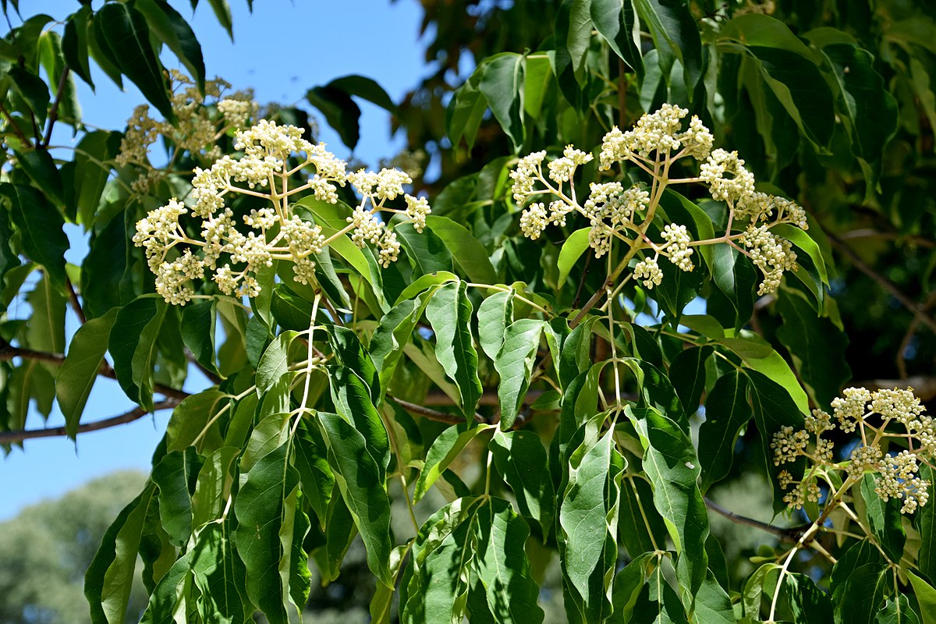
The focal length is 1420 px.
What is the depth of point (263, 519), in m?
0.70
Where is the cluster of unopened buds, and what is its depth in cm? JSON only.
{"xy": [645, 196], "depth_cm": 75.8}
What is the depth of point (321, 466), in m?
0.72
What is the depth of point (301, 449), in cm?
72.0
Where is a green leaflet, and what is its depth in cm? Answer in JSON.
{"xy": [675, 491], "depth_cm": 70.7}
